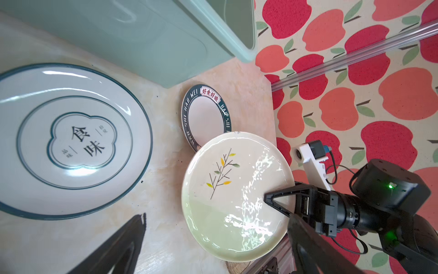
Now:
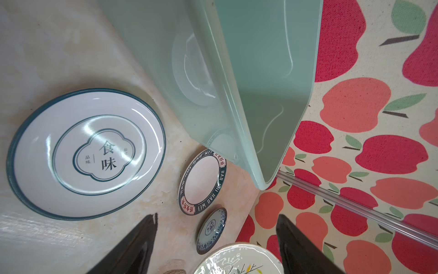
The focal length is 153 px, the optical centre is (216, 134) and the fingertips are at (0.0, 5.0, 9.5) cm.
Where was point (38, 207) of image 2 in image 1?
[49, 216]
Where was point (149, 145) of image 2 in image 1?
[123, 112]
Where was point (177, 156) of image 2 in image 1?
[163, 112]
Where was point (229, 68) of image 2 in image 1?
out of view
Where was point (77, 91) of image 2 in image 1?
out of view
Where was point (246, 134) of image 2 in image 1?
out of view
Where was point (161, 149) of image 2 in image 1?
[139, 109]
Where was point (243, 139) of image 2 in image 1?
out of view
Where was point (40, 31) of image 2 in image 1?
out of view
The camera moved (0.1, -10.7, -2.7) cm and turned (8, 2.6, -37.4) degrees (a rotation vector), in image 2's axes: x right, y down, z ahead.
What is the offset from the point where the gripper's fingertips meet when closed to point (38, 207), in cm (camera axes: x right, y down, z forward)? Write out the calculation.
Match in image 1: (49, 216)
Lens distortion: small
Without the rotation = (49, 216) rotated by (-8, -2.6, 37.4) degrees = (3, 113)
Parallax in y = 113 - 207 = -94 px
Pixels from centre = 113 - 134 = -21 px
Depth = (focal length * move down - pixels from centre * move ahead) / parallax = (153 * (-10.7) - (-21) * (-2.7)) / (-94) = (-1637.1 - 56.7) / (-94) = -1693.8 / (-94) = 18.0 cm
Right of the camera ~ -21.0 cm
Down from the camera ~ 8.1 cm
From the fingertips = (right, down, depth) - fingertips = (-21.0, 8.1, 18.0) - (0.0, 5.0, 9.5) = (-21.0, 3.1, 8.5) cm
Between the fingers? no
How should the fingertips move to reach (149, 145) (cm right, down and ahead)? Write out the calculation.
Match in image 1: (123, 112)
Lens distortion: small
Without the rotation = (123, 112) rotated by (-8, -2.6, 37.4) degrees = (143, 78)
Parallax in y = 78 - 145 = -67 px
Pixels from centre = 78 - 134 = -56 px
Depth = (focal length * move down - pixels from centre * move ahead) / parallax = (153 * (-10.7) - (-56) * (-2.7)) / (-67) = (-1637.1 - 151.2) / (-67) = -1788.3 / (-67) = 26.7 cm
Right of the camera ~ -11.6 cm
Down from the camera ~ 1.7 cm
From the fingertips = (right, down, depth) - fingertips = (-11.6, 1.7, 26.7) - (0.0, 5.0, 9.5) = (-11.6, -3.3, 17.2) cm
Between the fingers? no
